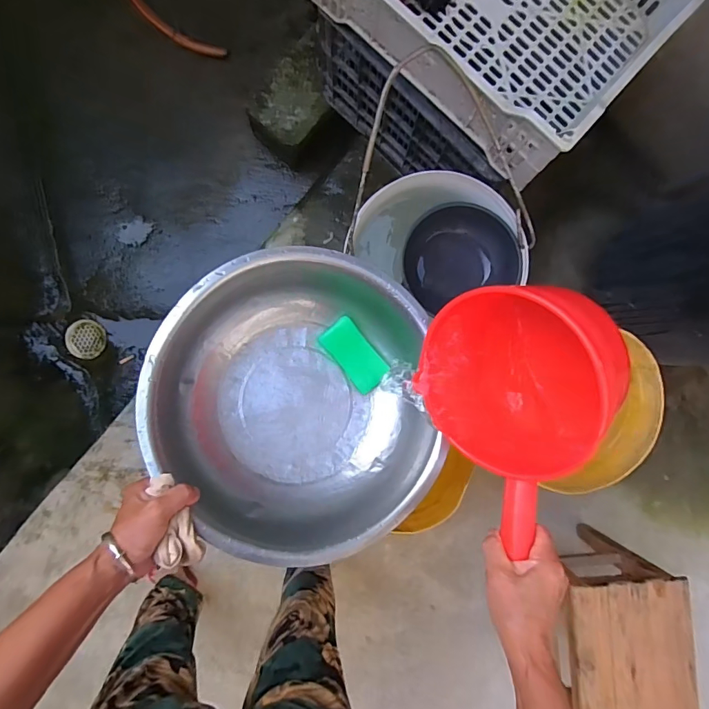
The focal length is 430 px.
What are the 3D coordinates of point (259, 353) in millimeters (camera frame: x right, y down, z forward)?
(-132, -1, 592)

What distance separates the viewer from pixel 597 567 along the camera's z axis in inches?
37.26

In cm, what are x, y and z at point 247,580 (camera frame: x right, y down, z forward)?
(-26.6, 56.4, 106.4)

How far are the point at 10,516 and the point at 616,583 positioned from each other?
153.8 cm

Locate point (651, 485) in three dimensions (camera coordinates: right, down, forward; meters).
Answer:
(0.786, 0.346, 1.128)

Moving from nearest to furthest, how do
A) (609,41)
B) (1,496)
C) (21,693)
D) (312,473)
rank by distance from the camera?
(21,693), (312,473), (609,41), (1,496)

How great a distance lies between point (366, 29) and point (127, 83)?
109.7cm

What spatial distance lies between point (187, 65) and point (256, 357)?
1027mm

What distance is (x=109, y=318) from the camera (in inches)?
49.13

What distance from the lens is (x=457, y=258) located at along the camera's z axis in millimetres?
771

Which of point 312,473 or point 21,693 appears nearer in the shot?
point 21,693

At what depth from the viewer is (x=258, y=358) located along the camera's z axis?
1.941 ft

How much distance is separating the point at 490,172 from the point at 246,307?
52.6 centimetres

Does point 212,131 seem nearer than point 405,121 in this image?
No

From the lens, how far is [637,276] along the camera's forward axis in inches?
34.12

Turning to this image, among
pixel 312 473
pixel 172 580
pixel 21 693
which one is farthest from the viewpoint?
pixel 172 580

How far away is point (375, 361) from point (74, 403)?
1.100 meters

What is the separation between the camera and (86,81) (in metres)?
1.416

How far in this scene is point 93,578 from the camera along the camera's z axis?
371mm

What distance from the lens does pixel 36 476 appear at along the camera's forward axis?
1.265m

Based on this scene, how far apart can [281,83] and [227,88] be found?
0.700 ft

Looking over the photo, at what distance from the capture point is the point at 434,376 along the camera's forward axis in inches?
18.96

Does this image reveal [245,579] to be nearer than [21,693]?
No
